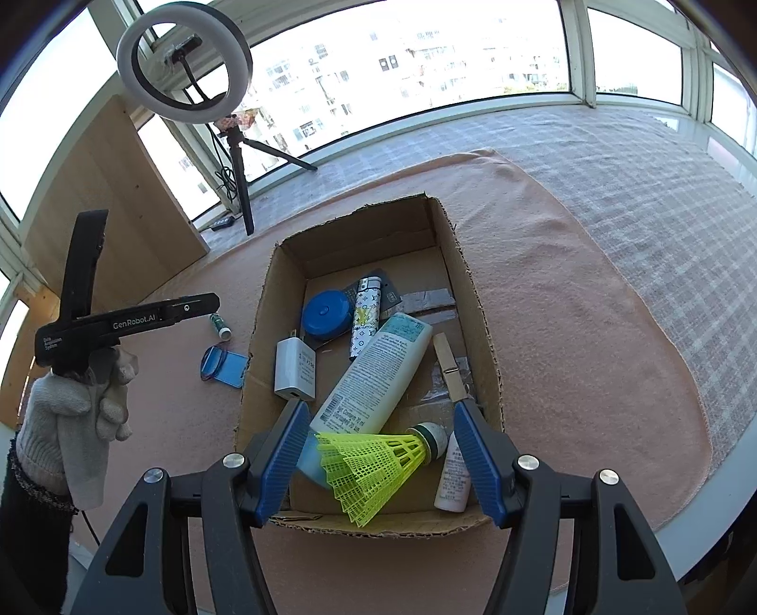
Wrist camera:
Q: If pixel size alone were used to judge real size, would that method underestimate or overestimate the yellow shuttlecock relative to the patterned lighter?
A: Overestimate
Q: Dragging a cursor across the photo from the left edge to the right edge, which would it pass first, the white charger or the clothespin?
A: The white charger
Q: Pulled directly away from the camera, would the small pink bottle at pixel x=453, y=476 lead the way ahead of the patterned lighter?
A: No
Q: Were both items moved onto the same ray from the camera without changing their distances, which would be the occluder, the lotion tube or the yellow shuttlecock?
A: The yellow shuttlecock
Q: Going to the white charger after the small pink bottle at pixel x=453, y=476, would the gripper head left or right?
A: Left
